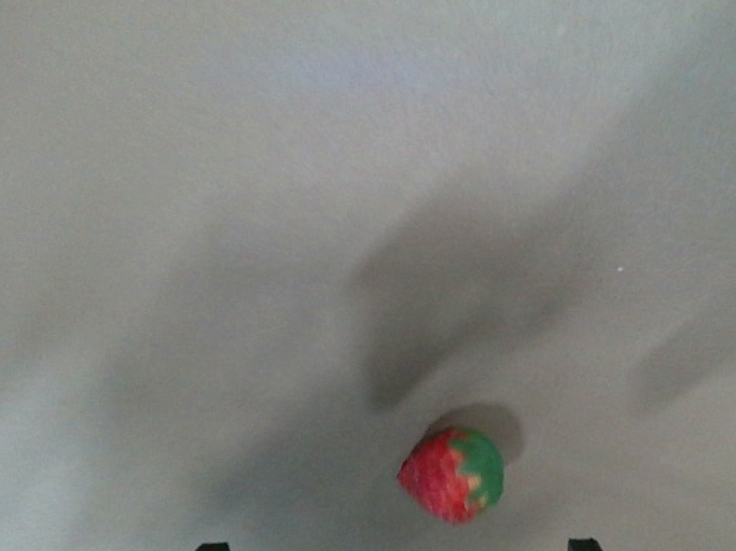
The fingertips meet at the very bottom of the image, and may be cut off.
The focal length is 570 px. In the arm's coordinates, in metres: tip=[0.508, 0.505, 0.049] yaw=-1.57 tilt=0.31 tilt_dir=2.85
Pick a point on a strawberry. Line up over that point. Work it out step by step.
Strawberry: pixel (453, 473)
Going straight down, the gripper lands at: (416, 468)
Gap right in the picture: about 0.013 m
Gap up in the picture: about 0.002 m
Picture right, in the arm's axes = (cos(yaw), sin(yaw)) = (cos(-1.57), sin(-1.57)) = (0.001, -1.000)
Picture up, in the arm's axes = (-sin(yaw), cos(yaw)) = (1.000, 0.001)
Move = gap right * picture right + gap up * picture up = 0.013 * (0.001, -1.000) + 0.002 * (1.000, 0.001) = (0.002, -0.013) m
Goal = tip + move = (0.508, 0.505) + (0.002, -0.013) = (0.510, 0.492) m
Distance to move = sqrt(0.002^2 + (-0.013)^2) = 0.013 m
Lined up already (within 0.02 m)? 0.013 < 0.02, so yes
